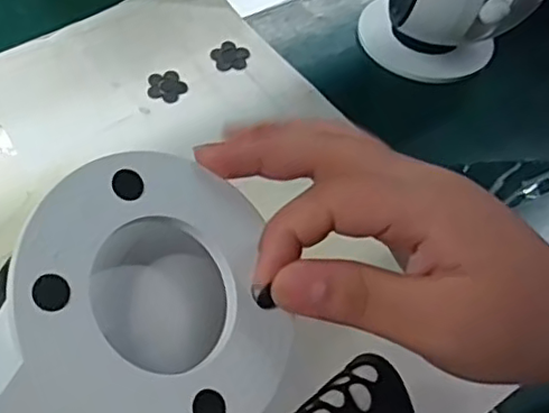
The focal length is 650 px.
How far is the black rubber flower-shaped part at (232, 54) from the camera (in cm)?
45.0
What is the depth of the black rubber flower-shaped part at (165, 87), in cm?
43.5
